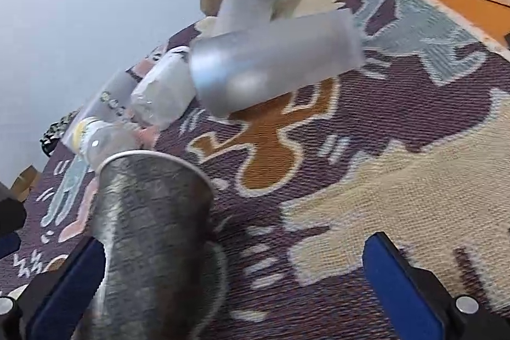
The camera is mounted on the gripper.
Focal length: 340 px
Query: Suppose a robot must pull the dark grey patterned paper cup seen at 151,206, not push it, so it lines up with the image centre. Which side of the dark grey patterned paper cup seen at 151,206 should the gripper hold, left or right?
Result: right
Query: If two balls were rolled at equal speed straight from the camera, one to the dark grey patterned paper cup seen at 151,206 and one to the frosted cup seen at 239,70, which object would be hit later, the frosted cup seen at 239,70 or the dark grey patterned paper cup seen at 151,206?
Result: the frosted cup
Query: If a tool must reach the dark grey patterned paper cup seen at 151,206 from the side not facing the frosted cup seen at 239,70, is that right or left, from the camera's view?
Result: left
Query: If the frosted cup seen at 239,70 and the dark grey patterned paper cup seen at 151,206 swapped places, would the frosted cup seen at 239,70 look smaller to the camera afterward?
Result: no
